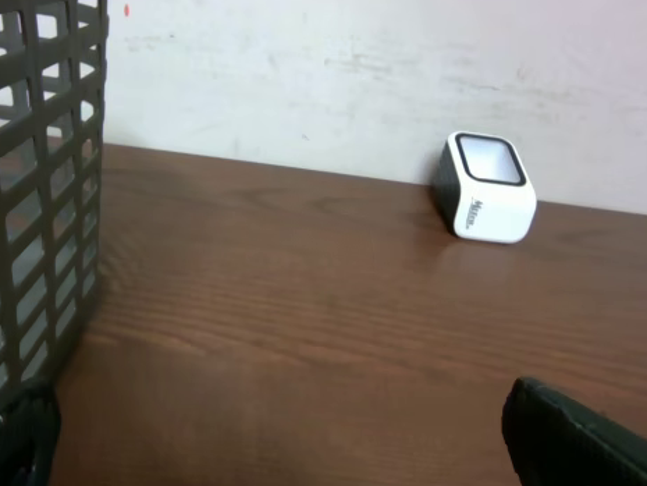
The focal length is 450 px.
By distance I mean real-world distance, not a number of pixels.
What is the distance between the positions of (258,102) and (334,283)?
10.64 inches

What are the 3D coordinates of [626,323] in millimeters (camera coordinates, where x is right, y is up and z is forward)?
(278, -74, 439)

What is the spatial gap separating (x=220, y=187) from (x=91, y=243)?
0.258 m

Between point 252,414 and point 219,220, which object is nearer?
point 252,414

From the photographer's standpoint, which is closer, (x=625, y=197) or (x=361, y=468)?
(x=361, y=468)

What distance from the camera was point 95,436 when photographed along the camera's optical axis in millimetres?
245

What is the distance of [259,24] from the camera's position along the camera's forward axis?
19.92 inches

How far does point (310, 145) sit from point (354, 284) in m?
0.244

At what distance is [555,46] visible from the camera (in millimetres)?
545

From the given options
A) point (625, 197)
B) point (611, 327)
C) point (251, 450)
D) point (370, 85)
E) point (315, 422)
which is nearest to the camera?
point (251, 450)

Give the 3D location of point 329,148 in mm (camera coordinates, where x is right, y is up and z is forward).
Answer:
(6, 123, 591)

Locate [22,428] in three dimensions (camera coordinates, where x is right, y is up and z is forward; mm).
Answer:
(-55, -34, 77)

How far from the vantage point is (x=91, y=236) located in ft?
0.891

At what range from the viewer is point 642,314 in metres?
0.457

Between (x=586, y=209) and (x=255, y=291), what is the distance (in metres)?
0.511

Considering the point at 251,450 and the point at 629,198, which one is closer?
the point at 251,450

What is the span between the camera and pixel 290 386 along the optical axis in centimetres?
30.4

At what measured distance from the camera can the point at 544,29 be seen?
1.754 feet

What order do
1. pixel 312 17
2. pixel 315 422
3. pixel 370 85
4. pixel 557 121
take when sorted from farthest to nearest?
pixel 557 121
pixel 370 85
pixel 312 17
pixel 315 422

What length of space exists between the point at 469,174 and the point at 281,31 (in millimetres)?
266

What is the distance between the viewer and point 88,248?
0.269 m

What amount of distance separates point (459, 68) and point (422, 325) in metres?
0.332

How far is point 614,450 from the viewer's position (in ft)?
0.227
